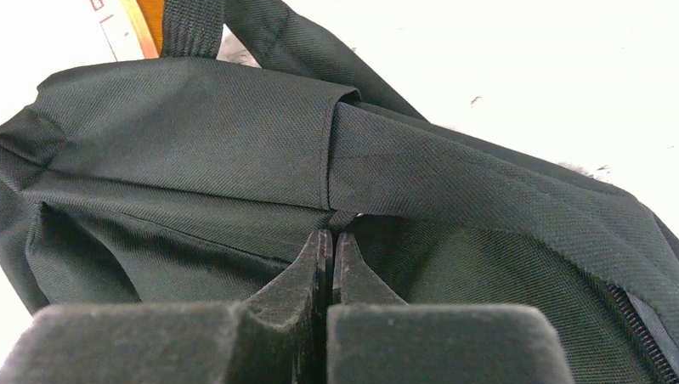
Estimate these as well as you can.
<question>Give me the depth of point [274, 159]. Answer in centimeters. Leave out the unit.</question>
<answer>15.2</answer>
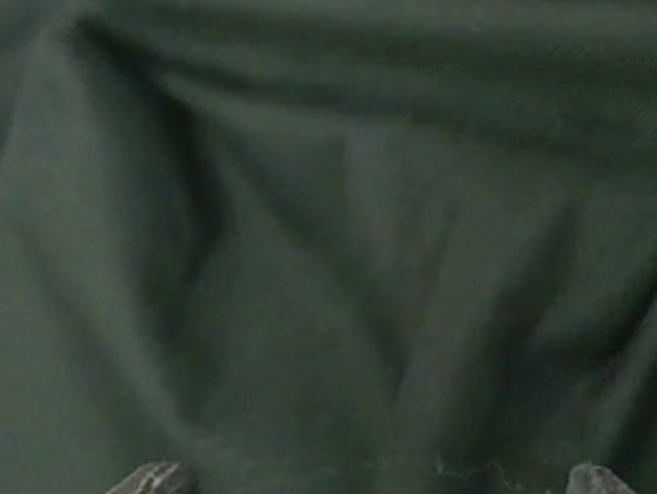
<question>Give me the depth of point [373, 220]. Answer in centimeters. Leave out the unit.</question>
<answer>23.0</answer>
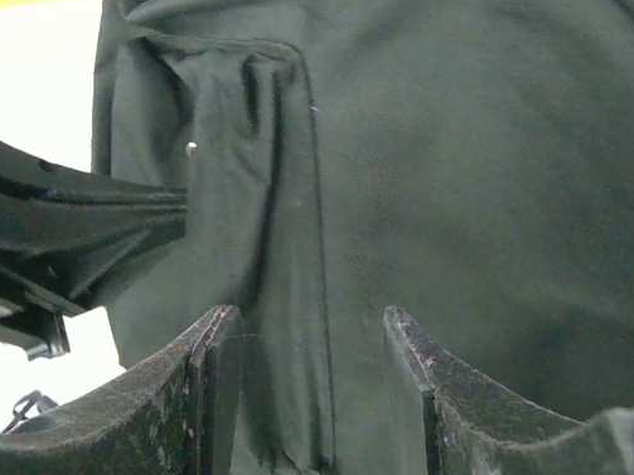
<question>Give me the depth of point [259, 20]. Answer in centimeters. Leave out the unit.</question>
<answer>26.5</answer>
